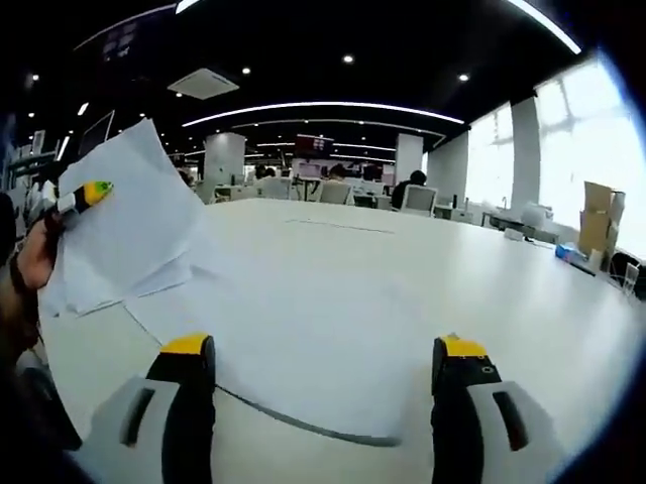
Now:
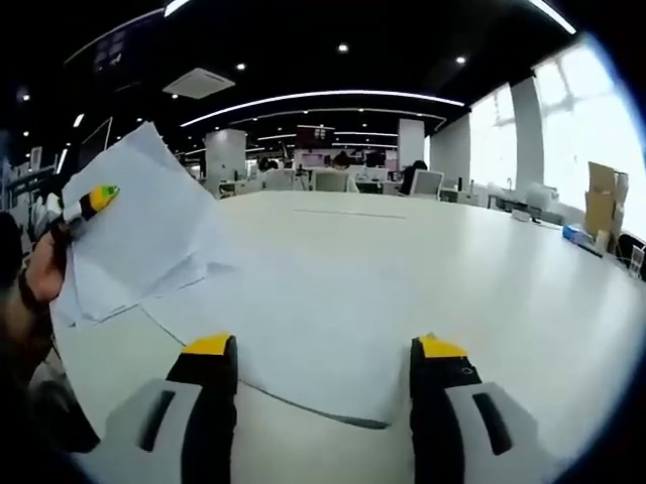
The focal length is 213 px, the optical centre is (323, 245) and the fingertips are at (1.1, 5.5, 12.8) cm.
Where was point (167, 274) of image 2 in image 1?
[152, 274]
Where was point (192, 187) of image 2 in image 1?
[183, 189]
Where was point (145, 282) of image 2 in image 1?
[130, 280]
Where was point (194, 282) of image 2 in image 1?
[178, 284]
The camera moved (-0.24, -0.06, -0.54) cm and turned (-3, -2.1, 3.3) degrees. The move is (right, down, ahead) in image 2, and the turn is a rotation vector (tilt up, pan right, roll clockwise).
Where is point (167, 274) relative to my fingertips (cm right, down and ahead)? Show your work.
Same point in image 1: (152, 274)
Lens distortion: too large to triangulate
Depth by eye ≈ 18.8 cm
Right of the camera ≈ -17.3 cm
Down from the camera ≈ 3.3 cm
From the fingertips = (right, down, depth) - fingertips = (-17.3, 3.3, 18.8) - (1.1, 5.5, 12.8) = (-18.4, -2.2, 6.0) cm
Would the fingertips close on that exact spot? no
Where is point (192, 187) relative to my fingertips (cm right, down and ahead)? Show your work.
Same point in image 1: (183, 189)
Lens distortion: too large to triangulate
Depth by eye ≈ 24.0 cm
Right of the camera ≈ -17.7 cm
Down from the camera ≈ -7.8 cm
From the fingertips = (right, down, depth) - fingertips = (-17.7, -7.8, 24.0) - (1.1, 5.5, 12.8) = (-18.8, -13.3, 11.2) cm
Would the fingertips close on that exact spot? no
